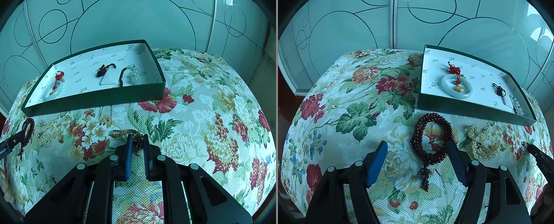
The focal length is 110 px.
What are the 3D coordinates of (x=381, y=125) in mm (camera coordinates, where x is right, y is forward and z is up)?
(-51, 144, -15)

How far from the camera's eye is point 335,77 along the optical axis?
0.201 metres

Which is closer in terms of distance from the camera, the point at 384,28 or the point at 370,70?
the point at 370,70

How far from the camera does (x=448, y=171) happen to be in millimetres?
117

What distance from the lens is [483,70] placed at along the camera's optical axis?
0.273 m

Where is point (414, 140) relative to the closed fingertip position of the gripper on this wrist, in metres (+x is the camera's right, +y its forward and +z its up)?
(-0.003, 0.001, 0.002)

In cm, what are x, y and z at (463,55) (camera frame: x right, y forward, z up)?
(13.9, 25.5, 17.9)

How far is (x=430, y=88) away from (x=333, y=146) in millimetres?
194

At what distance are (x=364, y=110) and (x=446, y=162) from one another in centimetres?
14.4

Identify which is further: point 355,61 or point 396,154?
point 355,61

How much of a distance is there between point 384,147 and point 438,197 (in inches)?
3.49

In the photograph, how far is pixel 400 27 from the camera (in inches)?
10.23

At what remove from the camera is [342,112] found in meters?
0.150

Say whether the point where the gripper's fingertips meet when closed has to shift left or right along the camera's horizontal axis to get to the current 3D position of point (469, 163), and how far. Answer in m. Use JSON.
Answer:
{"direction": "right", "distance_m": 0.043}

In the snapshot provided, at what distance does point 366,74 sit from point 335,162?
0.618ft

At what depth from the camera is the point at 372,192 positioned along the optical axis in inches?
3.67

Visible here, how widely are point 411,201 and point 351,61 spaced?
363 millimetres

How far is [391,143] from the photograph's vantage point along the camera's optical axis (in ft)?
0.433

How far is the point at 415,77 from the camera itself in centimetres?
21.0

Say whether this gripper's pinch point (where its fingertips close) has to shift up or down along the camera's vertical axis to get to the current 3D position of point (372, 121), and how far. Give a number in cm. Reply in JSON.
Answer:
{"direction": "up", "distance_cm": 2.6}

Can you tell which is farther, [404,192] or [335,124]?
[335,124]

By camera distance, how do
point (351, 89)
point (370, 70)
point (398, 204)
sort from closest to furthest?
point (398, 204) → point (351, 89) → point (370, 70)

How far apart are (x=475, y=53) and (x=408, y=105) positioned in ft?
1.103

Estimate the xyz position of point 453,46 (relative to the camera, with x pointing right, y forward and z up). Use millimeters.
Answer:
(127, 296, 240)

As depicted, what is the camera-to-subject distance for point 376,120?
0.485 ft

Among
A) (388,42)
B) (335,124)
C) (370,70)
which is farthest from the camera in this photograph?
(388,42)

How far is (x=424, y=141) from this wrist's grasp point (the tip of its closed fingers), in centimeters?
1.2
